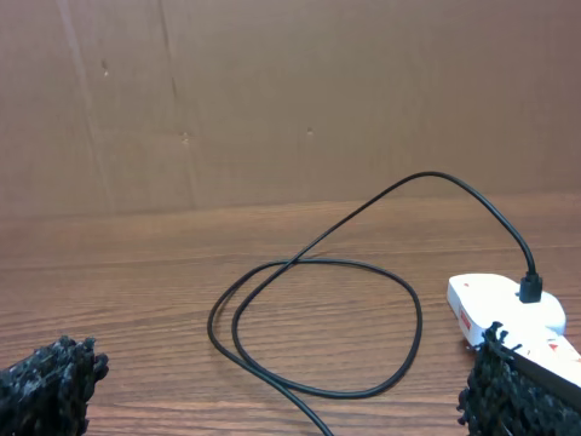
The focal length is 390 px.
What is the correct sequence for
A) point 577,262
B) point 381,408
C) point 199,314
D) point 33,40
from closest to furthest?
point 381,408 → point 199,314 → point 577,262 → point 33,40

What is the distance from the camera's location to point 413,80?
560 millimetres

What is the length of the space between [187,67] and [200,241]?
0.25 m

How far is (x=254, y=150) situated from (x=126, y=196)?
0.760ft

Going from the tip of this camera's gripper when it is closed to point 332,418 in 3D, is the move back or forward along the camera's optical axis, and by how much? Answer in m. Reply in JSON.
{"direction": "forward", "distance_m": 0.193}

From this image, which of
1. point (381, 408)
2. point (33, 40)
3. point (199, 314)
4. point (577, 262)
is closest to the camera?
point (381, 408)

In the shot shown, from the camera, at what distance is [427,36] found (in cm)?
53.5

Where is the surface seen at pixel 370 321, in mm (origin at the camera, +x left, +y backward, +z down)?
(-77, -379, 99)

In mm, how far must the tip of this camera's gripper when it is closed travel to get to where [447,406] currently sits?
250

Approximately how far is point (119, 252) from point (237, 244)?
165 mm

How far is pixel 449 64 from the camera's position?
0.55m

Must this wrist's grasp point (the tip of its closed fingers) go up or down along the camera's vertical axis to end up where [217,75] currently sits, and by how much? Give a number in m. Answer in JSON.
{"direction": "up", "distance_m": 0.240}

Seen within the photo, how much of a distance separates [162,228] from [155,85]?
0.21 meters

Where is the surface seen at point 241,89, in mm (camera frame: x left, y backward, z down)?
(72, -573, -189)

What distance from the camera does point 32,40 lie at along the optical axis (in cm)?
54.9

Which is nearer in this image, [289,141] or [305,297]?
[305,297]

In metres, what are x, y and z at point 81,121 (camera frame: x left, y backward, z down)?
(0.323, -0.598, -0.149)

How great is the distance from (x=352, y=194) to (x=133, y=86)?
0.37 m

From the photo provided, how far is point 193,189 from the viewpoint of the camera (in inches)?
25.19

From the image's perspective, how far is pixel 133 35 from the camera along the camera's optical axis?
545 millimetres

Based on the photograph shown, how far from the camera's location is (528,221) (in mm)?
533

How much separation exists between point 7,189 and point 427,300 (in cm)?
67.7

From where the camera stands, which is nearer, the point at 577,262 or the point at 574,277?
the point at 574,277

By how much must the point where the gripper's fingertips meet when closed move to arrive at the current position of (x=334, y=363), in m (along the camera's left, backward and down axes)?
(-0.039, -0.238, 0.089)

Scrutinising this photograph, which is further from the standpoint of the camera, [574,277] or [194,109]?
[194,109]

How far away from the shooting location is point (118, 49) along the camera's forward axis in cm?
55.3

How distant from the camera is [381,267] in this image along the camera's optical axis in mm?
459
